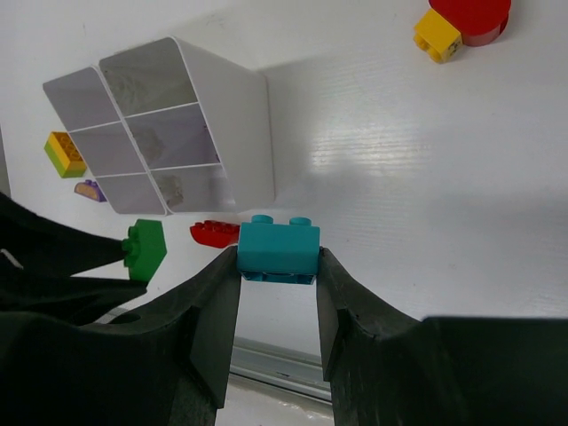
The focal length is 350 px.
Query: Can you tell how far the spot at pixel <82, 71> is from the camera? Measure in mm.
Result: about 317 mm
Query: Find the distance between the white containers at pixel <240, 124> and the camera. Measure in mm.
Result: about 328 mm
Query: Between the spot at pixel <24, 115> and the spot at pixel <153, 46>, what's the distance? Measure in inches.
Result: about 20.0 in
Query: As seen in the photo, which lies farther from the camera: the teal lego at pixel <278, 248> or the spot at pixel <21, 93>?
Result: the spot at pixel <21, 93>
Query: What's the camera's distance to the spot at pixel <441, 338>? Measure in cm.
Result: about 3.3 cm
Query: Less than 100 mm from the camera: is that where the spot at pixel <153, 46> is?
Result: no
